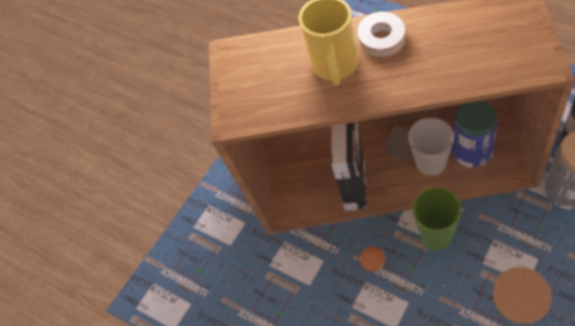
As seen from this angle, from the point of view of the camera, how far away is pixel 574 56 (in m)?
2.27

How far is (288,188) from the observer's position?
1.16 meters

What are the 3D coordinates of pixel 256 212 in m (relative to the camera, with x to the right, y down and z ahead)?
(-0.048, 0.081, 1.047)

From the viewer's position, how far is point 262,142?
1172 mm

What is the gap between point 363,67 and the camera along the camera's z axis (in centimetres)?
86.3

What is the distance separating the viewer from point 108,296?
2.19 meters

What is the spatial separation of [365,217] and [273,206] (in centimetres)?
17.1

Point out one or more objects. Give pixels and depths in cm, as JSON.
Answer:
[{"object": "jar", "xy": [474, 134], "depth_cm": 99.8}, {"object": "coaster", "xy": [522, 295], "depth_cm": 97.6}, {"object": "cup", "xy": [436, 214], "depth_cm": 105.0}]

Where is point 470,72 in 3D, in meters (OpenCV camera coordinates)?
(0.254, -0.125, 0.822)

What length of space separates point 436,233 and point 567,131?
1.109ft

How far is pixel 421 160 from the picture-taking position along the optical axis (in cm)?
105.4

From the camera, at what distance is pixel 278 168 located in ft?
3.88

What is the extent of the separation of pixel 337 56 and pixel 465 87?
180mm

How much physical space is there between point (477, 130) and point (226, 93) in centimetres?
41.8

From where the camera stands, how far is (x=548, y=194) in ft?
3.40
